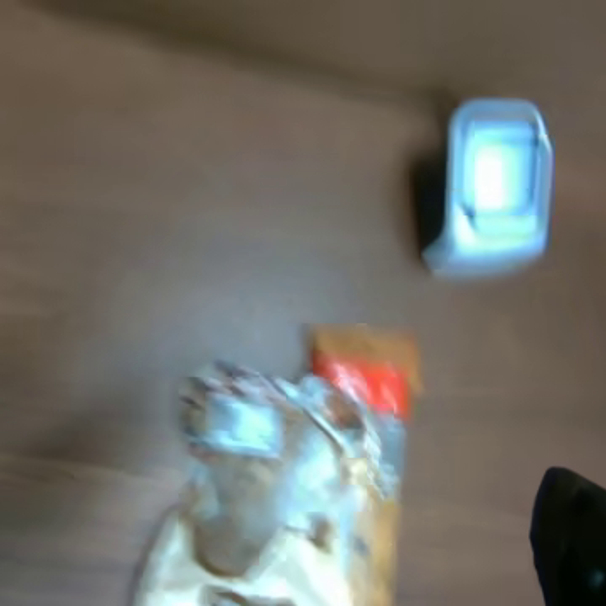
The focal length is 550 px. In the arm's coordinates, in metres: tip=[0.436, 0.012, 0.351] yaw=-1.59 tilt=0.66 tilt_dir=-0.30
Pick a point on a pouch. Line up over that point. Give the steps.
Pouch: pixel (266, 489)
Where the gripper would land: (136, 420)
Gap right in the picture ≈ 0.106 m
Gap up in the picture ≈ -0.054 m
Picture right, in the arm's axes = (cos(yaw), sin(yaw)) = (cos(-1.59), sin(-1.59)) = (-0.019, -1.000)
Picture up, in the arm's axes = (-sin(yaw), cos(yaw)) = (1.000, -0.019)
Move = gap right × picture right + gap up × picture up = 0.106 × (-0.019, -1.000) + (-0.054) × (1.000, -0.019) = (-0.056, -0.105) m
New position = tip + move = (0.436, 0.012) + (-0.056, -0.105) = (0.380, -0.093) m
Length of the move = √((-0.056)² + (-0.105)²) = 0.119 m
Lined up before the move (within 0.02 m)? 0.119 ≥ 0.02, so no
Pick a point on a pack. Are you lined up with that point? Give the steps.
Pack: pixel (369, 364)
Where the gripper would land: (136, 420)
Gap right in the picture ≈ 0.191 m
Gap up in the picture ≈ 0.048 m
Picture right, in the arm's axes = (cos(yaw), sin(yaw)) = (cos(-1.59), sin(-1.59)) = (-0.019, -1.000)
Picture up, in the arm's axes = (-sin(yaw), cos(yaw)) = (1.000, -0.019)
Move = gap right × picture right + gap up × picture up = 0.191 × (-0.019, -1.000) + 0.048 × (1.000, -0.019) = (0.044, -0.192) m
New position = tip + move = (0.436, 0.012) + (0.044, -0.192) = (0.480, -0.180) m
Length of the move = √(0.044² + (-0.192)²) = 0.197 m
Lined up (within 0.02 m)? 0.197 ≥ 0.02, so no
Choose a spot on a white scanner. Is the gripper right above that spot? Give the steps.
White scanner: pixel (494, 186)
Where the gripper would land: (136, 420)
Gap right in the picture ≈ 0.280 m
Gap up in the picture ≈ 0.194 m
Picture right, in the arm's axes = (cos(yaw), sin(yaw)) = (cos(-1.59), sin(-1.59)) = (-0.019, -1.000)
Picture up, in the arm's axes = (-sin(yaw), cos(yaw)) = (1.000, -0.019)
Move = gap right × picture right + gap up × picture up = 0.280 × (-0.019, -1.000) + 0.194 × (1.000, -0.019) = (0.189, -0.284) m
New position = tip + move = (0.436, 0.012) + (0.189, -0.284) = (0.625, -0.272) m
Length of the move = √(0.189² + (-0.284)²) = 0.341 m
Lined up (within 0.02 m)? 0.341 ≥ 0.02, so no
